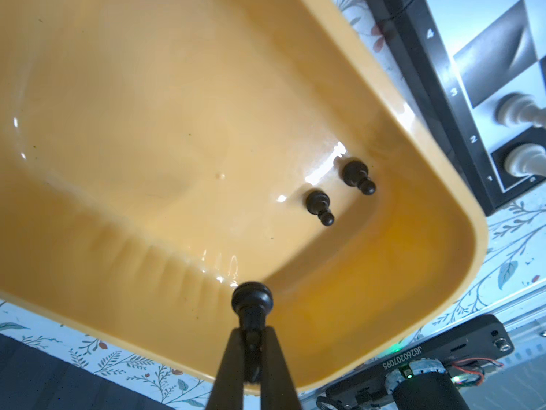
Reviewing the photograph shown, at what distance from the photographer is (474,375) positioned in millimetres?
300

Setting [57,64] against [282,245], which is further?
[282,245]

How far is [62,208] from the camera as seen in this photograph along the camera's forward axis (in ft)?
0.452

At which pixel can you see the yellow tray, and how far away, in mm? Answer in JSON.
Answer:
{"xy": [127, 94], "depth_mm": 124}

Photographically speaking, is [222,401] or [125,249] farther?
[125,249]

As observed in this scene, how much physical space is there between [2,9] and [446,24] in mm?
191

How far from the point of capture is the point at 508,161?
157 mm

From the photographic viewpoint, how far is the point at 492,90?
0.450 feet

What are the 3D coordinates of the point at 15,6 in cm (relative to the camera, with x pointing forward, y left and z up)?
(9.3, 10.9, 7.8)

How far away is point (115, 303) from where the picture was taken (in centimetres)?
13.2

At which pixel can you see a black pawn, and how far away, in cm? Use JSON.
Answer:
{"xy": [252, 298], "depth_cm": 10.0}

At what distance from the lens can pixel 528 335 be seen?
0.288m

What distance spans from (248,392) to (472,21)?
0.357 meters

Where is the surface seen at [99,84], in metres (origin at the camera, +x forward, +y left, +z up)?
(0.119, 0.091, 0.058)

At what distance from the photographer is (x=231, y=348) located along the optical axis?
3.19 inches

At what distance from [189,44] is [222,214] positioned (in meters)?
0.095

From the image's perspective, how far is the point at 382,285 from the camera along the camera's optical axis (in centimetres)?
16.5

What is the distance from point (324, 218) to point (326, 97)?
64mm

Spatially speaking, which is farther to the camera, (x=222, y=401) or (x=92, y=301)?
(x=92, y=301)
